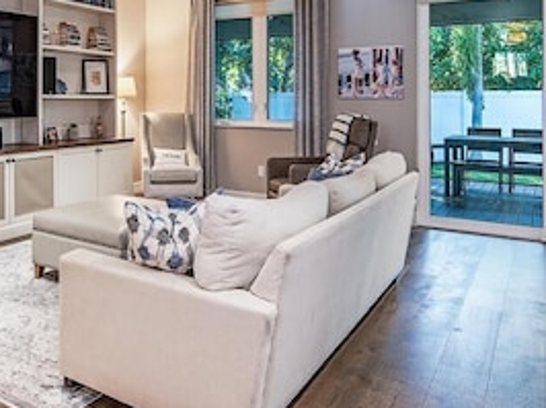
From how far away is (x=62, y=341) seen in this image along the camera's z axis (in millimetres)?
2277

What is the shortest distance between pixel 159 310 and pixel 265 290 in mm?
389

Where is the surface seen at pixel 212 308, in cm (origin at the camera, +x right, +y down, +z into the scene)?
(-22, 32, 190)

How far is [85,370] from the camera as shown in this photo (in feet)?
7.39

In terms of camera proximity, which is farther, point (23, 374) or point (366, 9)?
point (366, 9)

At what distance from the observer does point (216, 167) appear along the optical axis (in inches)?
249

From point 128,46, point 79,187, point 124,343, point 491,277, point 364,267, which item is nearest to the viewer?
point 124,343

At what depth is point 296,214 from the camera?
2.21m

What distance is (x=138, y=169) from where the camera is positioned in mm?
6512

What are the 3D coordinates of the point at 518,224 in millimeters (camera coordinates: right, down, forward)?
(2058, 103, 5333)

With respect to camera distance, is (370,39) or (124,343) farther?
(370,39)

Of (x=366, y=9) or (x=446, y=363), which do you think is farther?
(x=366, y=9)

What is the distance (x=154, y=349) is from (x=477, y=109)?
4.24 meters

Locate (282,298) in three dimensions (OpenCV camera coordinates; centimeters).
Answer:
(1, 29, 192)

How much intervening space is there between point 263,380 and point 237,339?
159 mm

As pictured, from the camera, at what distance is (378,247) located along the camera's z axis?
308 centimetres

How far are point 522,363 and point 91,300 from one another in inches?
77.8

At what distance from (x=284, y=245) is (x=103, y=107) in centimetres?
472

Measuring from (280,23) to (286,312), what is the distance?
4625mm

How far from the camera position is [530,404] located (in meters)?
2.58

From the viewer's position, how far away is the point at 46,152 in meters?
4.72

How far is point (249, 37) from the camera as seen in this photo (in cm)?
611

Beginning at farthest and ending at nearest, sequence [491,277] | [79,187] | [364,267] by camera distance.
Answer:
[79,187] > [491,277] > [364,267]
